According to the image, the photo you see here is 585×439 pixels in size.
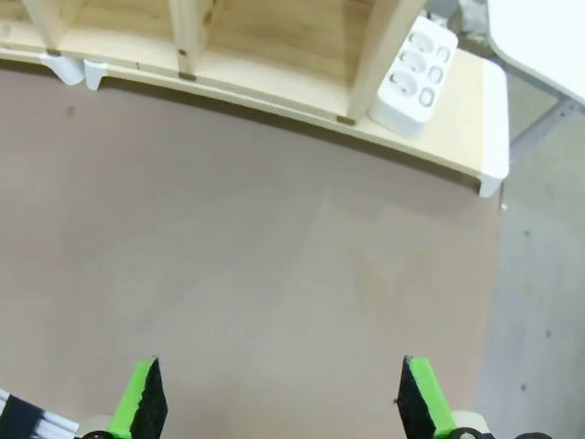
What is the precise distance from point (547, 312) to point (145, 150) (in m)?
1.627

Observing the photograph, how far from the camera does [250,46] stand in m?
0.493

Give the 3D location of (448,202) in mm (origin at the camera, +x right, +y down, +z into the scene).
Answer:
(204, -24, 547)

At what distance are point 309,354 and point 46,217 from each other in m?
0.352

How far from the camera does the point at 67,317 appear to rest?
43.5cm

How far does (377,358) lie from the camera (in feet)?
1.546

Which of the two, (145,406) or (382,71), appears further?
(382,71)

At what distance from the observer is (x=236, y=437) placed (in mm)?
422

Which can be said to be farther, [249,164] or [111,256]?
[249,164]

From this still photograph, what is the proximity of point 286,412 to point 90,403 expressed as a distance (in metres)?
0.218

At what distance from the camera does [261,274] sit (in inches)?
19.04

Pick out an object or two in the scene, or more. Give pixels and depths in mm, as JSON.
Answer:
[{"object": "power strip", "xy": [413, 73], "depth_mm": 490}]

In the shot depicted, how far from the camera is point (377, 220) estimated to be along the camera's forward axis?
1.719ft

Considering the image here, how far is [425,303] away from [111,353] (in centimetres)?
36.7

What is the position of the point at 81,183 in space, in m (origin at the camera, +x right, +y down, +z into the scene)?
(-0.255, -0.047, 0.486)

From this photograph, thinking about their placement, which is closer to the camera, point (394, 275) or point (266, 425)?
point (266, 425)

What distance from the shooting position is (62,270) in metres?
0.451

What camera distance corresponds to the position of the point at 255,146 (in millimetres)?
532
